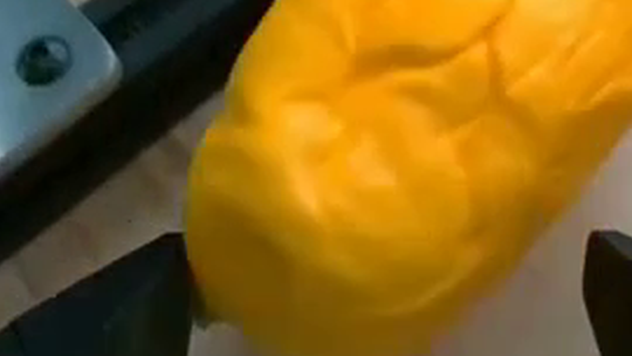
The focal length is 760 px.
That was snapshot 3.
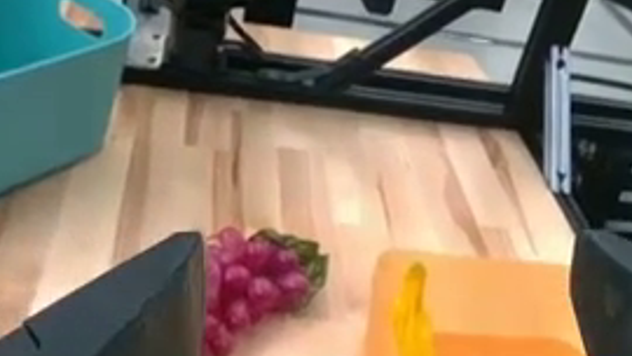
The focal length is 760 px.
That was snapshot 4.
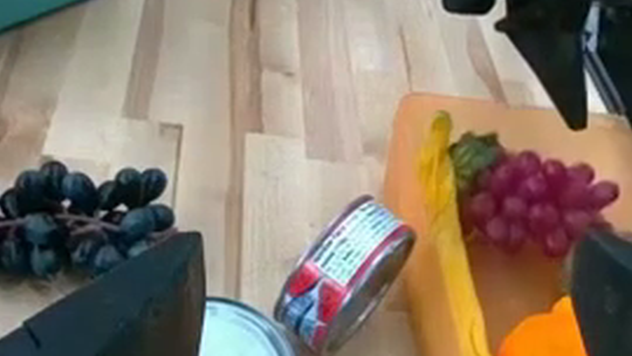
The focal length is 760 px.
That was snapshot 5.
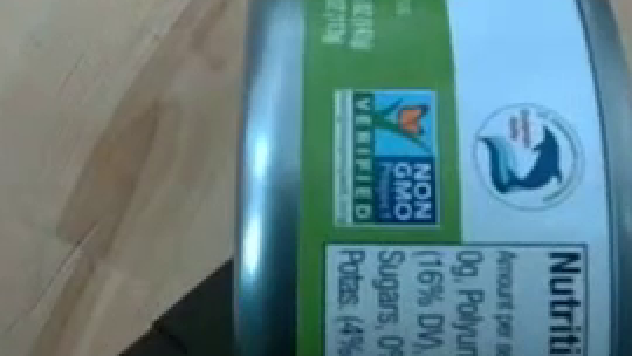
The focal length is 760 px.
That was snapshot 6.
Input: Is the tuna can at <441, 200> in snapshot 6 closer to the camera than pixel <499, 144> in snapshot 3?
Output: Yep.
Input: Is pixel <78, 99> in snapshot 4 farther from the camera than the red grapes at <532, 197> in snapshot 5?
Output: Yep.
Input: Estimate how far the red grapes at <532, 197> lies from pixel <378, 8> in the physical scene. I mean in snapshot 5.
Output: ~290 millimetres.
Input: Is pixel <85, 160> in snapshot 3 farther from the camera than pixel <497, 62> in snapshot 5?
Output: Nope.
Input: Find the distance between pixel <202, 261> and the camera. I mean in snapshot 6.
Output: ~143 millimetres.
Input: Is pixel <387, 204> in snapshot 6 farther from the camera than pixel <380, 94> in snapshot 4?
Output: Nope.
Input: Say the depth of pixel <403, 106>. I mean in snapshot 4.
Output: ~815 millimetres.
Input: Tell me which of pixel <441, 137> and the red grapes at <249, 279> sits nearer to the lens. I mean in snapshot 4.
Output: The red grapes at <249, 279>.
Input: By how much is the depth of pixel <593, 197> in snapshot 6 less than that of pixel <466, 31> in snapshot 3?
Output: 27 millimetres.
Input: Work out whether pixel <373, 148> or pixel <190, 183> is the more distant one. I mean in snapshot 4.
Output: Pixel <373, 148>.
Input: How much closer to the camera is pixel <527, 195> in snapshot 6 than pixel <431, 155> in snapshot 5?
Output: 393 millimetres.
